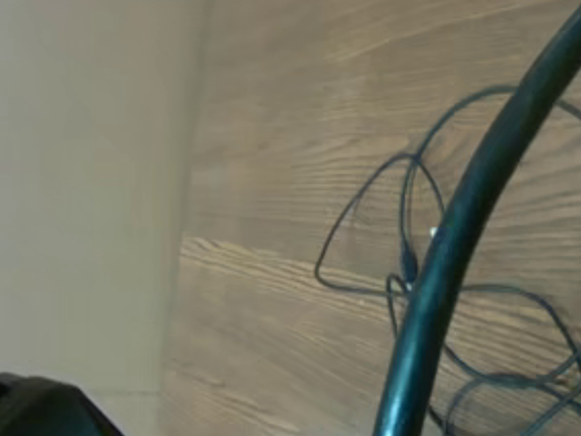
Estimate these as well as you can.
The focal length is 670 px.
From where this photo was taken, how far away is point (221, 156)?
About 87.4 cm

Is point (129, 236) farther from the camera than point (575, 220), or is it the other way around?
Point (129, 236)

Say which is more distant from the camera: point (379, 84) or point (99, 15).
Point (99, 15)

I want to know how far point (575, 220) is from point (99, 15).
About 71.0 cm

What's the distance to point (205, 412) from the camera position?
About 82.6 cm

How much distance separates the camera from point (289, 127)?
About 73.3 cm

